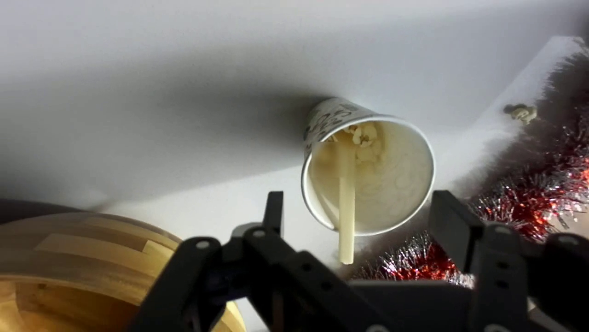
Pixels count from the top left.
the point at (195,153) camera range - 31.8 centimeters.
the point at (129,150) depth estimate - 31.0 centimeters.
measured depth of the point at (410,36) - 29.4 centimeters.
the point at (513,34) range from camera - 30.4 centimeters.
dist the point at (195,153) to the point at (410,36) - 22.0 centimeters.
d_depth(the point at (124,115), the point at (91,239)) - 7.2 centimeters.
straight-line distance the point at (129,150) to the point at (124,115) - 3.3 centimeters.
